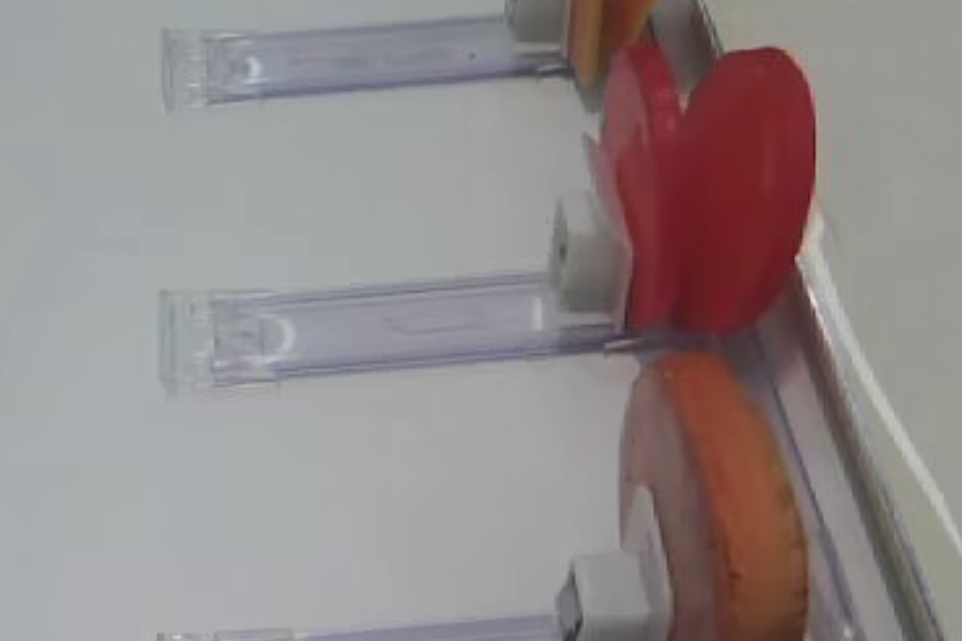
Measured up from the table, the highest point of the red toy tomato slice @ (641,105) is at 84 mm.
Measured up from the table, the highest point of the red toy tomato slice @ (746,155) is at 82 mm.
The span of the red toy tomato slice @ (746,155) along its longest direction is 78 mm.
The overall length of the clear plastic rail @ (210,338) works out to 136 mm.
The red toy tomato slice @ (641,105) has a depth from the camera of 351 mm.
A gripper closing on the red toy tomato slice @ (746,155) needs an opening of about 36 mm.
